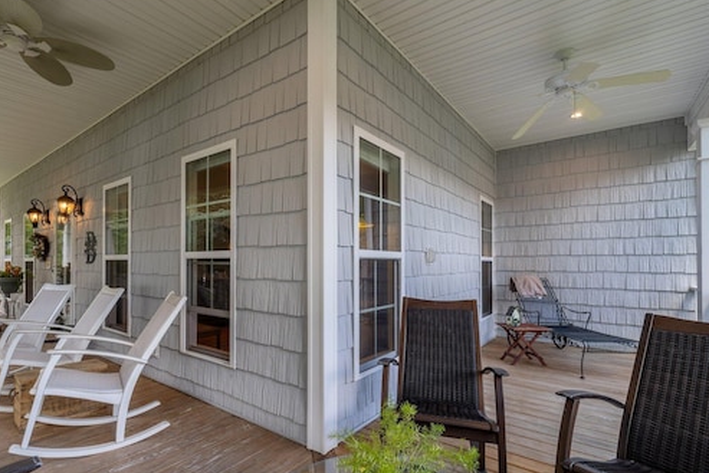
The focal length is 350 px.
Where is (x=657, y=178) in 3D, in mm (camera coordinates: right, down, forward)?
(4240, -774, 5582)

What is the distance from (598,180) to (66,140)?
28.2 ft

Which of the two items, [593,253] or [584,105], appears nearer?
[584,105]

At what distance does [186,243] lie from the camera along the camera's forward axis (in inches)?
134

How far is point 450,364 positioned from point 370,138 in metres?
1.87

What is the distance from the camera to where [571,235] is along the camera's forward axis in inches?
238

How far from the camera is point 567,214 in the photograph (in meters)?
6.09

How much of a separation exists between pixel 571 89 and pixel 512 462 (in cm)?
353

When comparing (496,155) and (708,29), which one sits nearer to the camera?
(708,29)

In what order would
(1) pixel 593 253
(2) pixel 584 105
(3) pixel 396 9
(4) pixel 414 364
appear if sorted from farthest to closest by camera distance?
1. (1) pixel 593 253
2. (2) pixel 584 105
3. (3) pixel 396 9
4. (4) pixel 414 364

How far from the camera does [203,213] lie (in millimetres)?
3307

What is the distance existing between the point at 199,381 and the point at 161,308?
83 cm

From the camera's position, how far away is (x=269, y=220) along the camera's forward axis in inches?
108

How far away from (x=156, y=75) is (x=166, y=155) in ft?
3.02

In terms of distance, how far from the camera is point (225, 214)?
3107 millimetres

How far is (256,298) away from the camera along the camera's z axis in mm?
2762

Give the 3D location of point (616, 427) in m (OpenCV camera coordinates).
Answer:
(2.06, 1.55, 2.94)

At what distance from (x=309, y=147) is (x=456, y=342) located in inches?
67.5

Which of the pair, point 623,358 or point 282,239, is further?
point 623,358

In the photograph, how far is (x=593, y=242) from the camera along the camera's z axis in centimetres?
592

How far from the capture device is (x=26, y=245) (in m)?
6.80

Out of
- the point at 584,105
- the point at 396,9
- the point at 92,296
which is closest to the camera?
the point at 396,9

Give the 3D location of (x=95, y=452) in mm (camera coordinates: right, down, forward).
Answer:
(-1718, 1426, 2032)
